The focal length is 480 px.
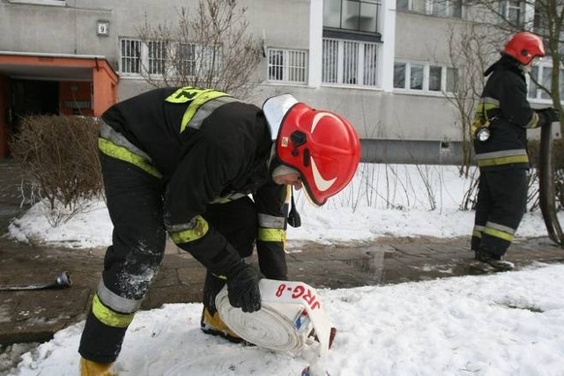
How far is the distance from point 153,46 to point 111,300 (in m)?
7.80

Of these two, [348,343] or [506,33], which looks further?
[506,33]

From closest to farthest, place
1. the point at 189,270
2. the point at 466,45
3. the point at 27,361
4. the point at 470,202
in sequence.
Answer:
the point at 27,361, the point at 189,270, the point at 470,202, the point at 466,45

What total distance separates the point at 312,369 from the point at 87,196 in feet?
13.9

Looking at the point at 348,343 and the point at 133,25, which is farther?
the point at 133,25

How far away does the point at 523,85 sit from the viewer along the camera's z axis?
4.36 m

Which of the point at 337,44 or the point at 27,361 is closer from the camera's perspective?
the point at 27,361

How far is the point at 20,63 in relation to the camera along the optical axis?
11.8 m

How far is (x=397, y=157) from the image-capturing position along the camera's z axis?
15.8m

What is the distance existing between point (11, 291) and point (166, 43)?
17.8 feet

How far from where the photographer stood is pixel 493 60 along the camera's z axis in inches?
670

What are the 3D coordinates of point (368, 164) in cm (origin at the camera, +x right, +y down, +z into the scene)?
(212, -58, 1184)

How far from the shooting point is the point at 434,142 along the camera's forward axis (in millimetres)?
16422

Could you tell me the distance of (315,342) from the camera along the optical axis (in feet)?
7.79

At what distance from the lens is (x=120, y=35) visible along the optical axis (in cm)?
1310

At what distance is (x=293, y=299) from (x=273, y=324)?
151 millimetres

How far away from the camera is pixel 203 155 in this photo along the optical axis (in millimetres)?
1952

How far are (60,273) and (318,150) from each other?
2.71m

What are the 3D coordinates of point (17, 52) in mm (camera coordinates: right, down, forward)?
(-6613, -3389, 12102)

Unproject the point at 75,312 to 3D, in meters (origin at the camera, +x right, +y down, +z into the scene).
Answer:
(-1.32, 0.79, 3.09)

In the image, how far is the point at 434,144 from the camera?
16469 mm

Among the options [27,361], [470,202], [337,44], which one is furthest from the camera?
[337,44]

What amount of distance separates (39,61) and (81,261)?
29.9 feet
